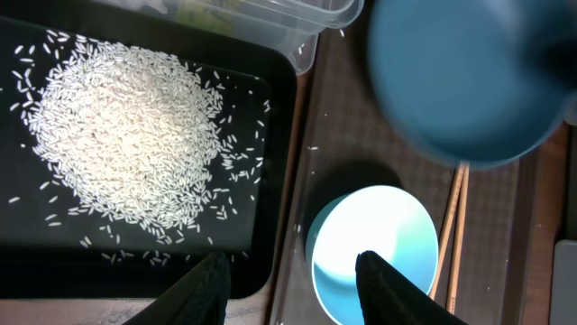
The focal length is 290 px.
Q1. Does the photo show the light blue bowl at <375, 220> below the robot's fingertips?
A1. No.

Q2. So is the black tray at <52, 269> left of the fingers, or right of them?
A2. From what I can see, left.

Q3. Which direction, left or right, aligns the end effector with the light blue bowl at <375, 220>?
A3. The light blue bowl at <375, 220>? right.

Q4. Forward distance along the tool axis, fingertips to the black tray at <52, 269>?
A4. The black tray at <52, 269>: 0.082 metres.

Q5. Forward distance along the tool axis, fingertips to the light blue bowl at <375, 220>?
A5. 0.160 metres forward.

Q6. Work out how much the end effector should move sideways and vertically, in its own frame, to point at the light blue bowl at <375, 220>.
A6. It's 0.083 metres right and 0.103 metres down.

